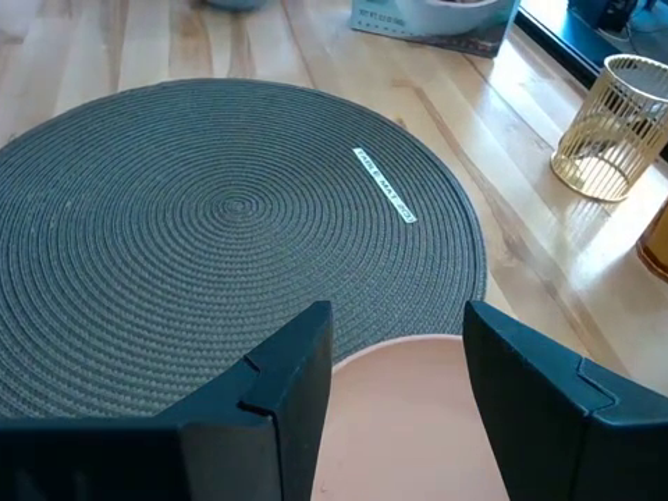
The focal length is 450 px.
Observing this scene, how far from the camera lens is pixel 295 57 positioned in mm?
499

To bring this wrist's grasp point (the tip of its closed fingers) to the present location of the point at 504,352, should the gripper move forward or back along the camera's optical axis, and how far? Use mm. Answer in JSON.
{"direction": "back", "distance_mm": 24}

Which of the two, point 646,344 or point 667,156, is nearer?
point 646,344

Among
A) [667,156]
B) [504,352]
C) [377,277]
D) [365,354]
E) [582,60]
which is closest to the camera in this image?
[504,352]

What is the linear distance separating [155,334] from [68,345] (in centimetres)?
4.4

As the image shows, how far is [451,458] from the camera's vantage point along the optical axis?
231mm

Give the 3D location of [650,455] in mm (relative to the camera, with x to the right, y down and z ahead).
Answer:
(36, 23, 48)

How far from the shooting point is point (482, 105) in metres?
0.474

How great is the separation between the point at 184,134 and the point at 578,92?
44.6 cm

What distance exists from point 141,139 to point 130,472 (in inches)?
15.14

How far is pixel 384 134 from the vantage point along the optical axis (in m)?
0.419

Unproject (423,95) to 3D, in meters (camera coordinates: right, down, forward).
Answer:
(0.096, -0.165, 0.474)

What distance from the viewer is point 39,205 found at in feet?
1.054

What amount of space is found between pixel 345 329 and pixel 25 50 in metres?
0.419

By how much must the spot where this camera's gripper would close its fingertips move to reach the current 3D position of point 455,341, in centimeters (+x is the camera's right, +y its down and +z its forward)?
(5.0, 3.3, 14.2)

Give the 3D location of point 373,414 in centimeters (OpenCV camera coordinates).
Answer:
(2.1, 8.7, 23.9)

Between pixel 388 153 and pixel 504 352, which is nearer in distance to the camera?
pixel 504 352

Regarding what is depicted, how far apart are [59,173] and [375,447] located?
11.57 inches

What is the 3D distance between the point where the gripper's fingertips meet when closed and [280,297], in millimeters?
189

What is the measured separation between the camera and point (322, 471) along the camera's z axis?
22.3 centimetres

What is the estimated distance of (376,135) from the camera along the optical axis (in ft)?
1.364

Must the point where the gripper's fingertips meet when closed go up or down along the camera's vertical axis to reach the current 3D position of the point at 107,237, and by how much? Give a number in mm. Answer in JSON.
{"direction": "up", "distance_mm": 27}

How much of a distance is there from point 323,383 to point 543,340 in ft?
0.142

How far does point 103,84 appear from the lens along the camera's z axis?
42.5cm

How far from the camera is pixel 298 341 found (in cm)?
8.4

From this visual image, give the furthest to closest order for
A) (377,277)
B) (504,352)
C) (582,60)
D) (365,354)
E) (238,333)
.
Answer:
1. (582,60)
2. (377,277)
3. (238,333)
4. (365,354)
5. (504,352)
